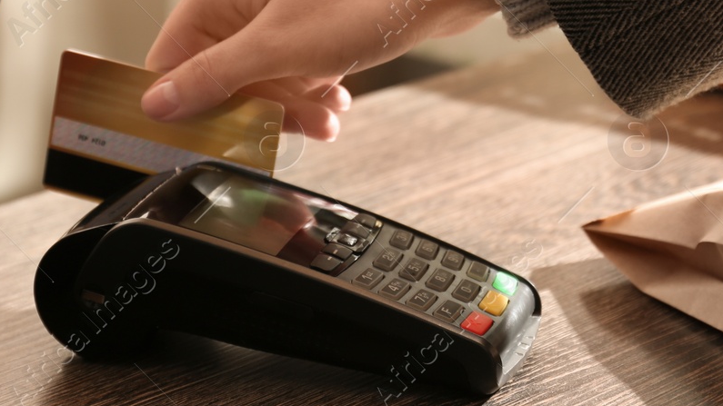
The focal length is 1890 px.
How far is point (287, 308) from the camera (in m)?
0.617
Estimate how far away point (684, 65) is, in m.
0.638
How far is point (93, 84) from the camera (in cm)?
67.4
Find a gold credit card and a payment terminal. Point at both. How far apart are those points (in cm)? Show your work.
Gold credit card: pixel (138, 141), depth ≈ 67.7 cm
Payment terminal: pixel (284, 279), depth ≈ 61.2 cm
Offset in the image plane ≈ 7.0 cm
Depth offset = 67.7 − 61.2 = 6.5 cm
Straight-line distance = √(offset in the image plane² + depth offset²) = √(7.0² + 6.5²) = 9.6 cm
